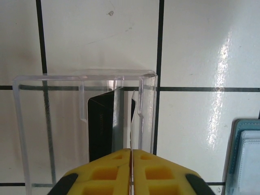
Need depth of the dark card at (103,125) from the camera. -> roughly 10.5 cm
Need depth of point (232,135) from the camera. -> roughly 15.6 cm
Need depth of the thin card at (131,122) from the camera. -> roughly 14.5 cm
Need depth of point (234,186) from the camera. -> roughly 16.4 cm
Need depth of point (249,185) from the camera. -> roughly 16.2 cm
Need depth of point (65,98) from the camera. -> roughly 14.5 cm
